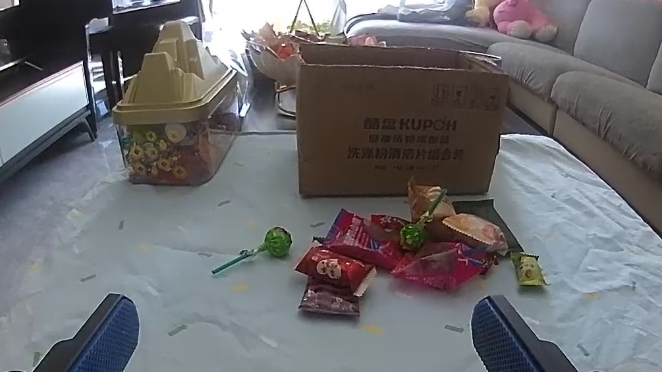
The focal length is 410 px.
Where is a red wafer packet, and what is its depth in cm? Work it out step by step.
Location: (359, 238)
Edges: (332, 223), (399, 247)
Apparent size = √((399 - 332)² + (247 - 223)²) = 71 px
Real size ≈ 6.4 cm
Depth = focal length × real size / apparent size = 410 × 6.4 / 71 = 37.0 cm
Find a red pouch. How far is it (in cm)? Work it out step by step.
Location: (348, 274)
Edges: (303, 257), (368, 282)
Apparent size = √((368 - 303)² + (282 - 257)²) = 70 px
Real size ≈ 5.5 cm
Depth = focal length × real size / apparent size = 410 × 5.5 / 70 = 32.2 cm
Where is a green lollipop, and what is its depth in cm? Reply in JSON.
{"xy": [278, 241], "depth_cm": 35.2}
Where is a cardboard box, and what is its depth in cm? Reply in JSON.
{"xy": [384, 116], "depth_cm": 41.0}
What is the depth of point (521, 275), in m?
0.314
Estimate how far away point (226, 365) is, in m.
0.251
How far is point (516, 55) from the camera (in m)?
1.619
